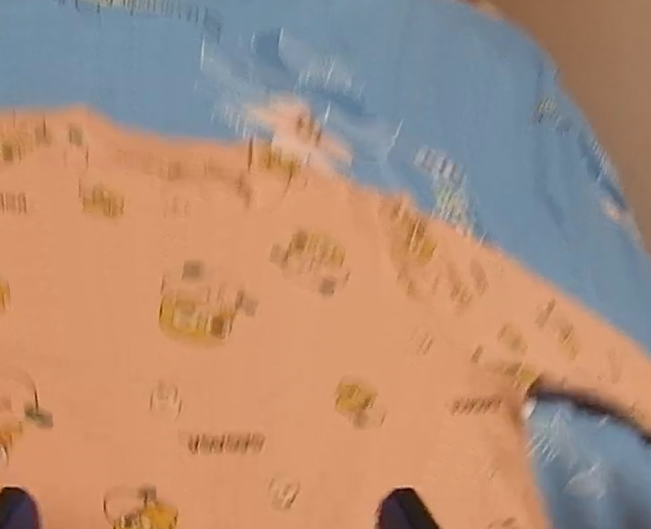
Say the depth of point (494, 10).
Roughly 94.3 cm.

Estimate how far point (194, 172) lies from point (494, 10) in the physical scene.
Roughly 86.1 cm.

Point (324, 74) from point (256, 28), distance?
Roughly 8.2 cm.

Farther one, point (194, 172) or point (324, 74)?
Point (324, 74).

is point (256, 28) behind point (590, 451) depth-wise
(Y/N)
Y.

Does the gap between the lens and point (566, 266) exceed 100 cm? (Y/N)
N.

